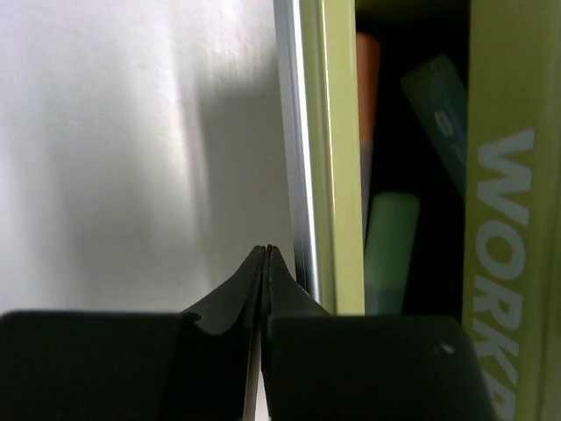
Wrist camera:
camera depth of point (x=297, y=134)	11 cm
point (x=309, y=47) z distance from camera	10 cm
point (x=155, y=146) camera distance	22 cm
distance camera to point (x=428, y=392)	3 cm
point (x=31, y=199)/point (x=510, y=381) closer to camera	Point (x=510, y=381)
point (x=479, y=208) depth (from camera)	11 cm
